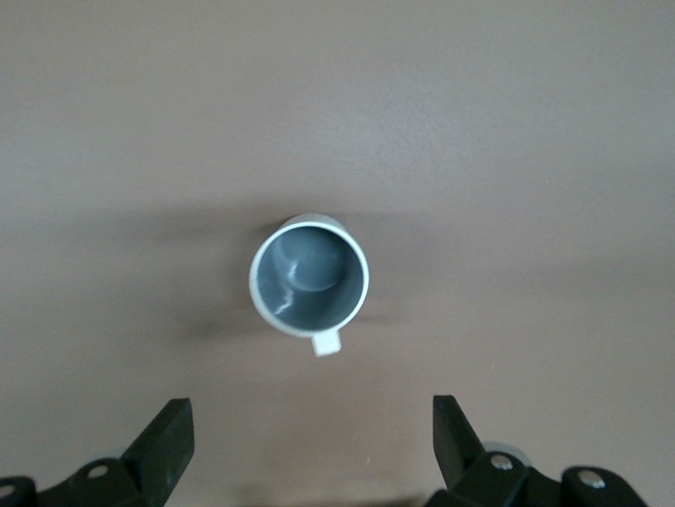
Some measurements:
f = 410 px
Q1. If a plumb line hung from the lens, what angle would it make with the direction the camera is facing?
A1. 11 degrees

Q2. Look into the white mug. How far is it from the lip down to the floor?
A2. 91 millimeters

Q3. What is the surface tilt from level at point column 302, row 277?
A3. 3 degrees

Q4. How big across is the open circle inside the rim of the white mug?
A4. 79 millimeters

